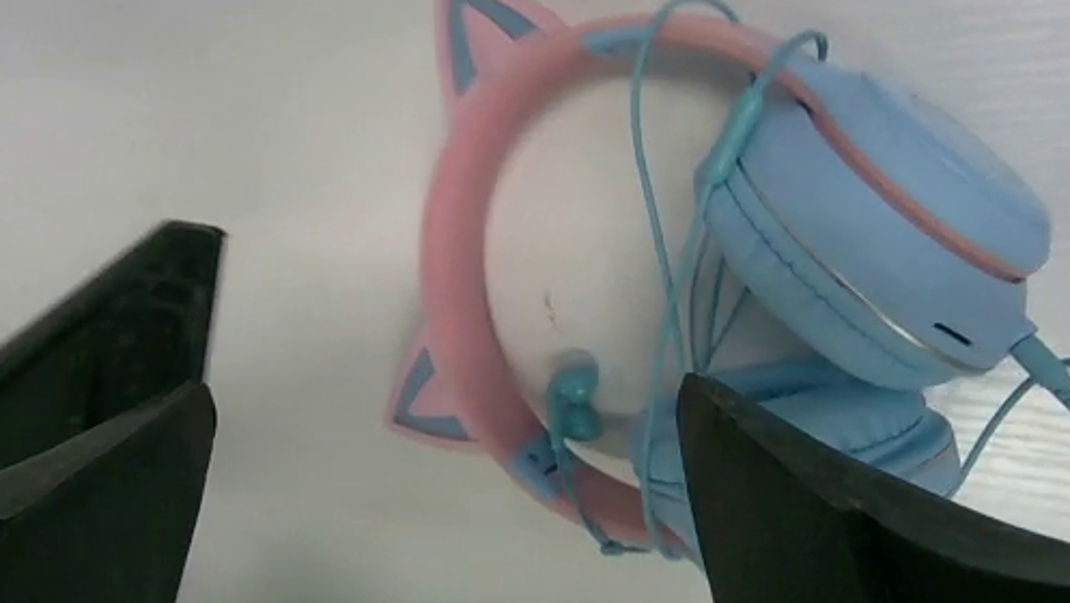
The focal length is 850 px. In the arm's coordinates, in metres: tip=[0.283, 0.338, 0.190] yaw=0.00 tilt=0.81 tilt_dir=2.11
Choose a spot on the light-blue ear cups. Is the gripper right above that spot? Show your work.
Light-blue ear cups: at (892, 192)
Going straight down, the gripper lands at: (678, 264)
Gap right in the image ≈ 0.065 m
Gap up in the image ≈ 0.031 m
Image right, in the arm's axes = (cos(yaw), sin(yaw)) = (cos(0.00), sin(0.00)) = (1.000, 0.000)
Image up, in the arm's axes = (-sin(yaw), cos(yaw)) = (0.000, 1.000)
Move = gap right × image right + gap up × image up = 0.065 × (1.000, 0.000) + 0.031 × (0.000, 1.000) = (0.065, 0.031) m
New position = tip + move = (0.283, 0.338) + (0.065, 0.031) = (0.348, 0.369) m
Distance to move = √(0.065² + 0.031²) = 0.072 m
Lined up (within 0.02 m)? 0.072 ≥ 0.02, so no
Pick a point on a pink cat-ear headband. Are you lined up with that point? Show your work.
Pink cat-ear headband: at (453, 231)
Going straight down, the gripper lands at: (678, 264)
Gap right in the image ≈ -0.078 m
Gap up in the image ≈ 0.008 m
Image right, in the arm's axes = (cos(yaw), sin(yaw)) = (cos(0.00), sin(0.00)) = (1.000, 0.000)
Image up, in the arm's axes = (-sin(yaw), cos(yaw)) = (0.000, 1.000)
Move = gap right × image right + gap up × image up = -0.078 × (1.000, 0.000) + 0.008 × (0.000, 1.000) = (-0.078, 0.008) m
New position = tip + move = (0.283, 0.338) + (-0.078, 0.008) = (0.205, 0.346) m
Distance to move = √((-0.078)² + 0.008²) = 0.078 m
Lined up (within 0.02 m)? 0.078 ≥ 0.02, so no
